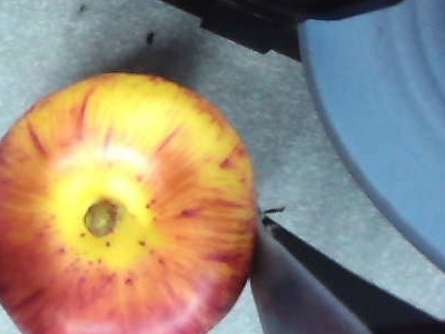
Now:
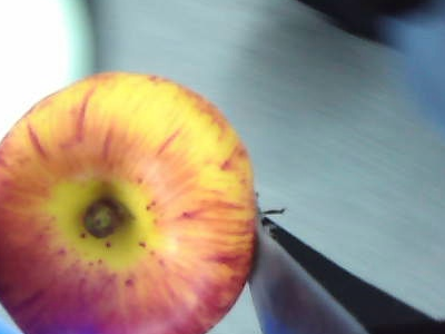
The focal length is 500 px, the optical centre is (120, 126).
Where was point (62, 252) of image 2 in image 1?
moved
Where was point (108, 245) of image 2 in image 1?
moved
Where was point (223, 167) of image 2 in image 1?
moved
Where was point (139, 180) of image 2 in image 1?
moved
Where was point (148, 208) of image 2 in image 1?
moved
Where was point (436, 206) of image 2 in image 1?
hidden
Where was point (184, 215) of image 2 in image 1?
moved
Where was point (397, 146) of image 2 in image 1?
[317, 211]
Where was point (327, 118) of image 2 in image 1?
hidden
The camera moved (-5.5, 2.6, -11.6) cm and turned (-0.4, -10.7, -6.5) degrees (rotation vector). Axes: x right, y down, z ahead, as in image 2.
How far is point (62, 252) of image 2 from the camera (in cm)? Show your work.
Match in image 1: it moved, so can't triangulate
Depth by eye ≈ 11.0 cm
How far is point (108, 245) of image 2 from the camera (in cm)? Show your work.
Match in image 1: it moved, so can't triangulate
Depth by eye ≈ 11.0 cm
